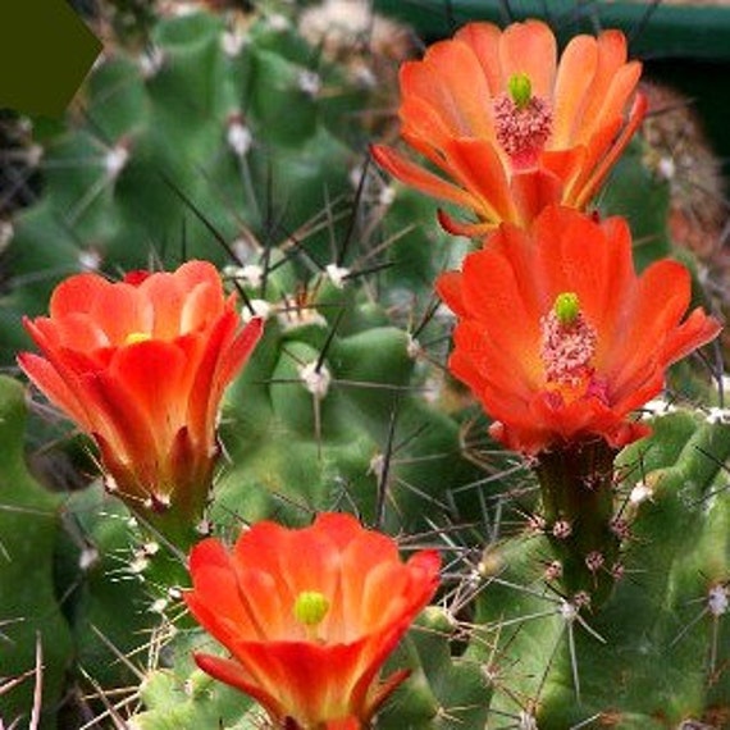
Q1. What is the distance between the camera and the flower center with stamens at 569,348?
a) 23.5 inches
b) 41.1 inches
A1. a) 23.5 inches

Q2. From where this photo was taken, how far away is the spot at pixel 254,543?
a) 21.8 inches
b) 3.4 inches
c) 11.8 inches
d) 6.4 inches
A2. a) 21.8 inches

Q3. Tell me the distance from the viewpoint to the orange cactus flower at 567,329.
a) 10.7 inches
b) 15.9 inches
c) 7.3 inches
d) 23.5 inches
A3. d) 23.5 inches

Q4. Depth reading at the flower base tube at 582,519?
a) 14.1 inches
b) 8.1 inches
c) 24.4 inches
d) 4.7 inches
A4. c) 24.4 inches

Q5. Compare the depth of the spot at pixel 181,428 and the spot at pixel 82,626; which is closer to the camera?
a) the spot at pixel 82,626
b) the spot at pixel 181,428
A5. b) the spot at pixel 181,428

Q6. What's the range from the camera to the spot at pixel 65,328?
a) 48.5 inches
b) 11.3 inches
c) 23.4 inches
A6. c) 23.4 inches

